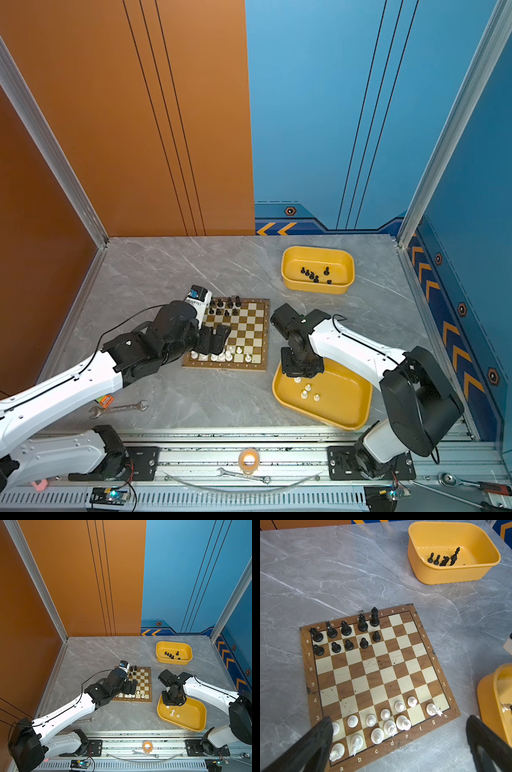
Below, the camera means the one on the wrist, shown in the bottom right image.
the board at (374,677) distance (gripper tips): 6.6 inches
